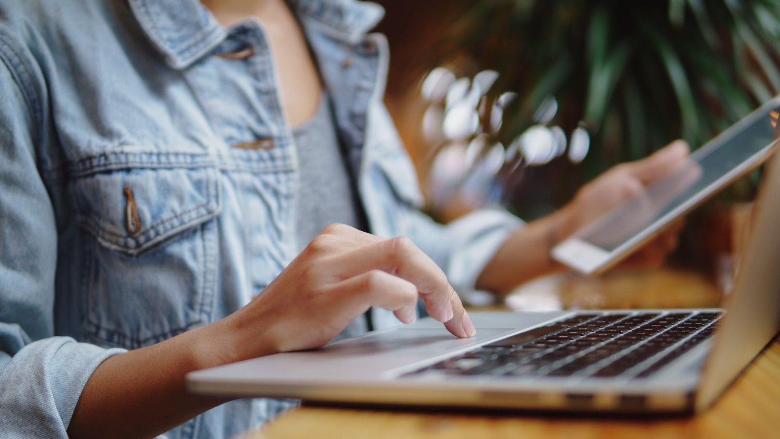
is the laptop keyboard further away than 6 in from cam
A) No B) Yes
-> B) Yes
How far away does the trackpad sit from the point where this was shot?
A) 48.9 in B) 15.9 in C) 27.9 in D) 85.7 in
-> B) 15.9 in
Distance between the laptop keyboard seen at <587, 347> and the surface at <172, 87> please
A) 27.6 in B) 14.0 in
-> B) 14.0 in
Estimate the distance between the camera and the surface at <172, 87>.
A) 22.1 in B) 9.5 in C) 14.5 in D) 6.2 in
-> A) 22.1 in
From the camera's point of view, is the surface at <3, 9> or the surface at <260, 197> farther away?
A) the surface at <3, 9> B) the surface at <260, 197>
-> B) the surface at <260, 197>
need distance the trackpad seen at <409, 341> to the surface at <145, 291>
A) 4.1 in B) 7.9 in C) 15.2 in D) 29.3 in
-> B) 7.9 in
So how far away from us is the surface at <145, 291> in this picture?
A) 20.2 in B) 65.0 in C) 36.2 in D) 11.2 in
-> A) 20.2 in
